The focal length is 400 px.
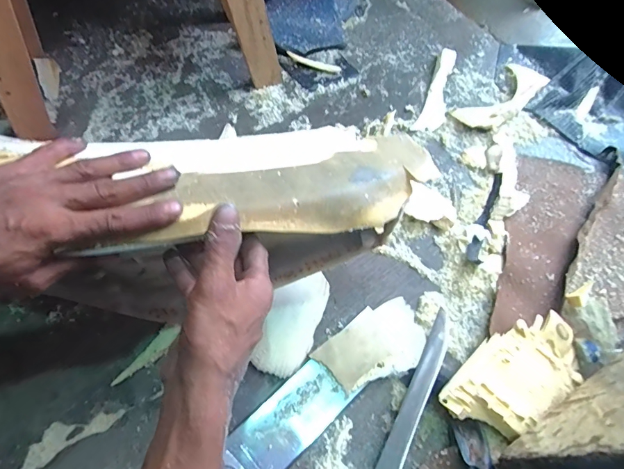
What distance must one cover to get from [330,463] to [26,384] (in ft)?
1.30

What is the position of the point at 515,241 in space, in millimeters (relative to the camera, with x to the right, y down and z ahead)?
(316, 10, 621)

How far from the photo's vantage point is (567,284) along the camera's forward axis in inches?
23.04

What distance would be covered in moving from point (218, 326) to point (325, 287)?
329 millimetres

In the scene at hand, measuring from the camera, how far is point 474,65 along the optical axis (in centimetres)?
80.8

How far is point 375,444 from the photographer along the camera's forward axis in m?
0.50

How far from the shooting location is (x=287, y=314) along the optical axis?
0.55 meters

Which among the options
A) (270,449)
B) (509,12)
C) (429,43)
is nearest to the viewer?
(270,449)

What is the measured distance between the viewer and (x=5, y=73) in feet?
1.81

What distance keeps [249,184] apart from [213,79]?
0.50 m

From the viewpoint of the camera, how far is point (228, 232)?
0.947 ft

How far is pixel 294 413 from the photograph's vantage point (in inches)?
19.89

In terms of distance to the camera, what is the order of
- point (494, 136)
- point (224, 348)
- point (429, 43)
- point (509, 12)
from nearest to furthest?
point (224, 348)
point (494, 136)
point (429, 43)
point (509, 12)

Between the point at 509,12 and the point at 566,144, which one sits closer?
the point at 566,144

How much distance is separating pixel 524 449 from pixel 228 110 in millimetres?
665

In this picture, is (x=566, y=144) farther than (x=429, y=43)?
No

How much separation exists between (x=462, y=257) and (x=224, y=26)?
65.3 centimetres

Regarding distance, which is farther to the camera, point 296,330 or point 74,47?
point 74,47

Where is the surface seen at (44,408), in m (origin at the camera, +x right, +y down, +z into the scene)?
(-0.331, 0.216, 0.495)

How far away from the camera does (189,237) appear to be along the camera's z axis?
322mm

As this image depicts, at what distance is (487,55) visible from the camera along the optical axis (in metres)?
0.82

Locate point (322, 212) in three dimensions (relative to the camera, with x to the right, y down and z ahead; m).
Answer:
(0.009, -0.020, 0.361)

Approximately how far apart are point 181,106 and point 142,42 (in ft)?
0.61
